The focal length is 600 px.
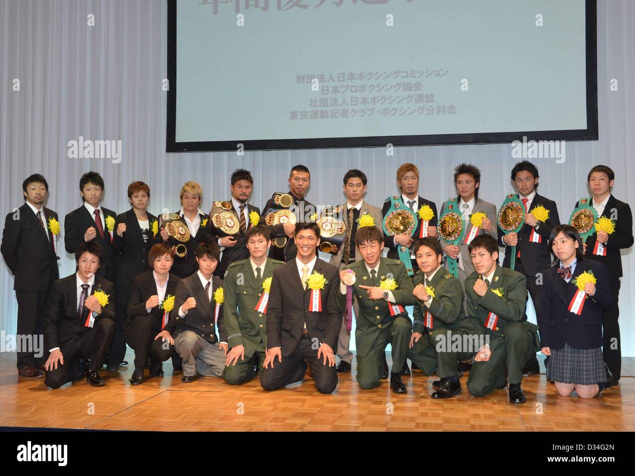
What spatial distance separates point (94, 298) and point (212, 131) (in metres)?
2.84

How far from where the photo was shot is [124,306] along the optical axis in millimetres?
5749

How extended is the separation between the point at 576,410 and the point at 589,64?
393 cm

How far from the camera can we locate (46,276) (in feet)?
18.1

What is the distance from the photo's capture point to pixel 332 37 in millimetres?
6754

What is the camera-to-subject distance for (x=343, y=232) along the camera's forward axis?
523 centimetres

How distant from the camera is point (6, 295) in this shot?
7.53 meters

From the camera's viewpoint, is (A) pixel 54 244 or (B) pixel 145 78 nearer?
(A) pixel 54 244

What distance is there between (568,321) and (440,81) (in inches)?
129

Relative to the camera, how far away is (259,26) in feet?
22.8

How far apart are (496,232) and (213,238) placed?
2589mm

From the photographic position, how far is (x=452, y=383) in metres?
4.30

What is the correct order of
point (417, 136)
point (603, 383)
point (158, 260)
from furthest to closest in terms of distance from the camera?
1. point (417, 136)
2. point (158, 260)
3. point (603, 383)

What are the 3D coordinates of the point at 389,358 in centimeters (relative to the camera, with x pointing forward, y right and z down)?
(612, 74, 123)

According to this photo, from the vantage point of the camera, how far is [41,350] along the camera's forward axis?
539cm

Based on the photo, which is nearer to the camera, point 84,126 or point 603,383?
point 603,383

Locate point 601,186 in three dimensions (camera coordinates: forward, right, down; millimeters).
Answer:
(4901, 2322, -417)

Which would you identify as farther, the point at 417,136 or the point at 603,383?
the point at 417,136

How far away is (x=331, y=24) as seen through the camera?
6.76 m

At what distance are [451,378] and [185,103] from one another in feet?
15.0

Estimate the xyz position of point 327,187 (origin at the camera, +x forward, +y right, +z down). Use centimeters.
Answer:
(697, 12, -58)

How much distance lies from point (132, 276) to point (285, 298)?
1904 millimetres

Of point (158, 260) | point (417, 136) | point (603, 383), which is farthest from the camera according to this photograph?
point (417, 136)
